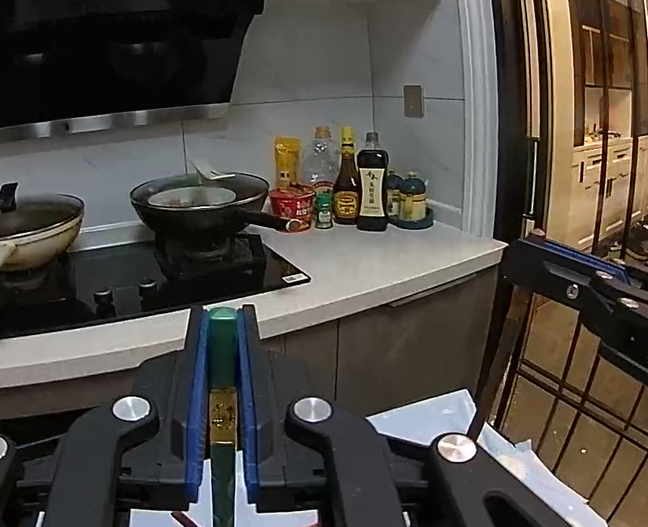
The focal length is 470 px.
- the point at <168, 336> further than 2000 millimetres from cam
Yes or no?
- no
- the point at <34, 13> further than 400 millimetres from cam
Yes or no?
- yes
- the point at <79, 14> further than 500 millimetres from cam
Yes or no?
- yes
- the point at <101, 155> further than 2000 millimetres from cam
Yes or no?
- no
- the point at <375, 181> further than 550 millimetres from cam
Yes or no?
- yes
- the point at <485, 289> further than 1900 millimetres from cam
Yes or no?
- no
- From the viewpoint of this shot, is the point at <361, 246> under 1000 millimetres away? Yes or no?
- no
